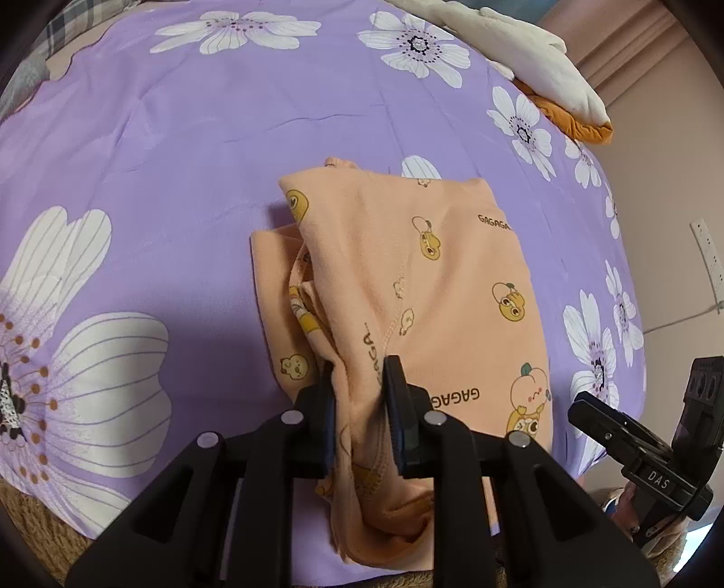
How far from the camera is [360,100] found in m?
0.242

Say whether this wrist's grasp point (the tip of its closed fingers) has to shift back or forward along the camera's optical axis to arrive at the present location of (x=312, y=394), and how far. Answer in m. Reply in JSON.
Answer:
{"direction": "back", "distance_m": 0.040}

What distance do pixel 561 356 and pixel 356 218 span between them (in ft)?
0.852

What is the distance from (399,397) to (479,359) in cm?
6.7

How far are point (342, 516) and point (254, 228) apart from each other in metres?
0.150

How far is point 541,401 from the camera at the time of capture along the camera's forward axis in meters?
0.136

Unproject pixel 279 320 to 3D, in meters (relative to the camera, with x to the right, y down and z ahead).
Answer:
(-0.039, 0.012, 0.125)

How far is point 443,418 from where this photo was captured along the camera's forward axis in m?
0.076

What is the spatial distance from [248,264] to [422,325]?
93 mm

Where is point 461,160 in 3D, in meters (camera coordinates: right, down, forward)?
(0.112, -0.153, 0.274)

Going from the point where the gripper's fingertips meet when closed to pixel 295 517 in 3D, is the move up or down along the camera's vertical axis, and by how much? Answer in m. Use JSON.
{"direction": "down", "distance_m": 0.070}

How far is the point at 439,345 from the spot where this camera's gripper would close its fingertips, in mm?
39

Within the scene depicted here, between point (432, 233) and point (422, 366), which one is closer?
point (422, 366)

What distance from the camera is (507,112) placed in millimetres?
446

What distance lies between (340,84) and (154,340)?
0.300 metres

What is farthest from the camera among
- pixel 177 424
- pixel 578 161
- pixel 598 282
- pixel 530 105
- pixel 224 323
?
pixel 578 161

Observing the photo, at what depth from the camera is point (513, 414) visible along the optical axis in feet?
0.417

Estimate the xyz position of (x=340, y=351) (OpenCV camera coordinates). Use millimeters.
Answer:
(-9, 21, 104)

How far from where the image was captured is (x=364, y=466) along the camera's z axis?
96mm

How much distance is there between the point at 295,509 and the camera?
3.90 inches

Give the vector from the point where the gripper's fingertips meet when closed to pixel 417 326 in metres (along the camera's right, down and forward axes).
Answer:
(0.027, -0.020, 0.001)

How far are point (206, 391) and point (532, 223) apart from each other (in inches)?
14.84

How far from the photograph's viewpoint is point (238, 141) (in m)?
0.159

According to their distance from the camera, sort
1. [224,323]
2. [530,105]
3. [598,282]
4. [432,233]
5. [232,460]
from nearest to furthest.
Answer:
[232,460]
[224,323]
[432,233]
[598,282]
[530,105]

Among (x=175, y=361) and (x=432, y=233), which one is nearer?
(x=175, y=361)

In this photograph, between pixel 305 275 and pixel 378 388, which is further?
pixel 305 275

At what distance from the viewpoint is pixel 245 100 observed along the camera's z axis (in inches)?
6.91
